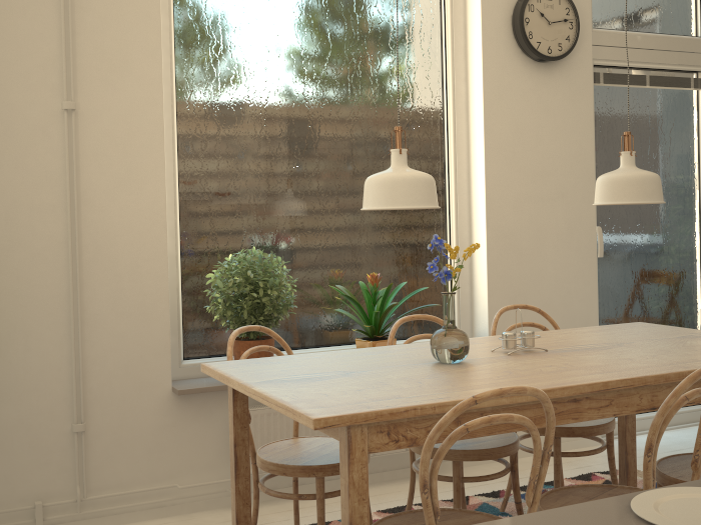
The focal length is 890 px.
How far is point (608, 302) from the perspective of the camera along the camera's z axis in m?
4.77

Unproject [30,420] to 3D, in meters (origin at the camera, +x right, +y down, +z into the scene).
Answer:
(-1.23, 0.61, 3.41)

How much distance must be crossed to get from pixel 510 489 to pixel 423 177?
5.32 feet

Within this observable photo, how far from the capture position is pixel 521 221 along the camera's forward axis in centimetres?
437

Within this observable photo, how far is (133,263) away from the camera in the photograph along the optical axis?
355 cm

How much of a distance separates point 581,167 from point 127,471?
2.63 m

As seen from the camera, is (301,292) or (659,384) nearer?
(659,384)

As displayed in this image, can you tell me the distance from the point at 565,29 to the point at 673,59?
0.88 metres

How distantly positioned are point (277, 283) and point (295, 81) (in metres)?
0.99

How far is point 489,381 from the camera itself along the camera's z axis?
2.37 m

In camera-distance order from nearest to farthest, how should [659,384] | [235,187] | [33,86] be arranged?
[659,384] < [33,86] < [235,187]

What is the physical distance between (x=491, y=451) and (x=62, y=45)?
7.19 ft

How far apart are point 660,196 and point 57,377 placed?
230 cm

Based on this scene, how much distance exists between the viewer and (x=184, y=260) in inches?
150

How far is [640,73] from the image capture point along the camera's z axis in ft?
15.8

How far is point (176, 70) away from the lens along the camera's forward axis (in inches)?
149

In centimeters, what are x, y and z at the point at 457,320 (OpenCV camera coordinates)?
(53, 29, 440)

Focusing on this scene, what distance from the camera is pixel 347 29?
4120 mm

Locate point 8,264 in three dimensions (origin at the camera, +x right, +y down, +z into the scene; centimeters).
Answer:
(-130, 1, 335)

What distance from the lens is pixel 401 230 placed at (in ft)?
14.0

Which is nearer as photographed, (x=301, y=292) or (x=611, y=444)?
(x=611, y=444)

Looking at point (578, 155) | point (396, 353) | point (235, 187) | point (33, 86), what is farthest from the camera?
point (578, 155)

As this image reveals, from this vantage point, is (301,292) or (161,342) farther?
(301,292)
